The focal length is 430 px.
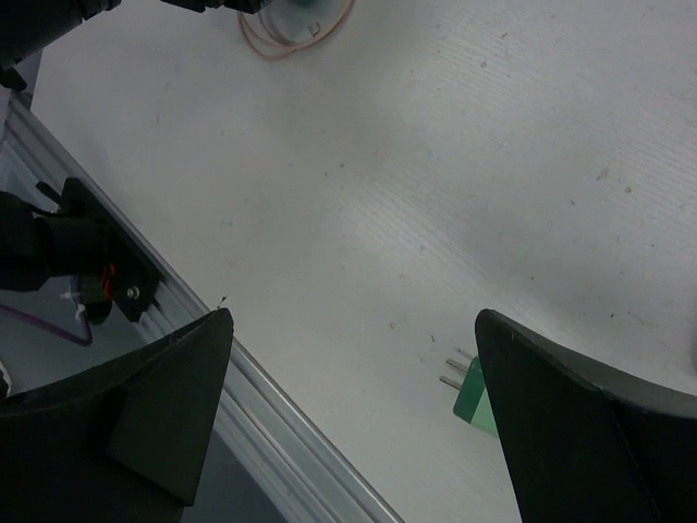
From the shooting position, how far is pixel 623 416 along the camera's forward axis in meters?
0.067

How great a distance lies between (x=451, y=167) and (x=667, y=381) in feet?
0.558

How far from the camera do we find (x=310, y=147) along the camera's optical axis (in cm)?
33.2

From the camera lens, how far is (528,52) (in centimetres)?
24.6

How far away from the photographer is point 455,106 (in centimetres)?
27.1

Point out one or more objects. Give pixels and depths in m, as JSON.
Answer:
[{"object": "table", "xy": [436, 163], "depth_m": 0.281}]

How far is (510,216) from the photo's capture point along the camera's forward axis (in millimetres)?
259

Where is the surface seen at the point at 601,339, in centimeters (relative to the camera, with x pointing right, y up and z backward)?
(13.7, -4.0, -23.7)

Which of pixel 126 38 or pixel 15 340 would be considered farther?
pixel 15 340

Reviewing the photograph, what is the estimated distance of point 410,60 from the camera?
0.934 ft

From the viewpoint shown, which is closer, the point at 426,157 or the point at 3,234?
the point at 426,157

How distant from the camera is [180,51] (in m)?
0.405

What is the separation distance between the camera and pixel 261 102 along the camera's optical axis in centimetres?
35.6

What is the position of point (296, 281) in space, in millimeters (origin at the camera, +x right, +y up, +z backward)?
(-49, -11, -350)

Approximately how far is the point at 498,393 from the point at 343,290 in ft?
0.682

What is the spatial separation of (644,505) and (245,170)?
1.172 ft

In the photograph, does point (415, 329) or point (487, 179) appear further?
point (415, 329)
